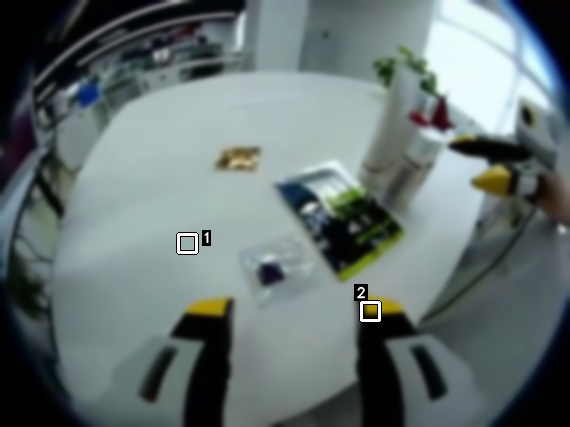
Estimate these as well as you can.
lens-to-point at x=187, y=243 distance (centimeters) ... 18
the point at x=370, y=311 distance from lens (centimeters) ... 8
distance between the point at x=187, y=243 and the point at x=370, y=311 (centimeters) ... 19
